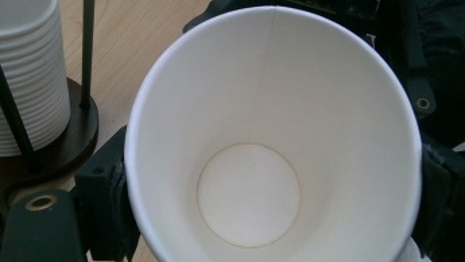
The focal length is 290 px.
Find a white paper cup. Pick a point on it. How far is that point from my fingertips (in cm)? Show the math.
Where the fingertips would meet: pixel (260, 137), depth: about 11.2 cm
White paper cup: pixel (272, 145), depth: about 11.4 cm
Forward = object depth - fingertip depth = 11.4 - 11.2 = 0.2 cm
Right of the fingertips: about 0.5 cm
Down from the fingertips: about 0.3 cm
Total distance = sqrt(forward^2 + right^2 + down^2) = sqrt(0.2^2 + 0.5^2 + 0.3^2) = 0.6 cm
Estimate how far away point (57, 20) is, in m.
0.17
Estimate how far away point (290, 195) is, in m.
0.12
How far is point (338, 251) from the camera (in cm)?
7.5
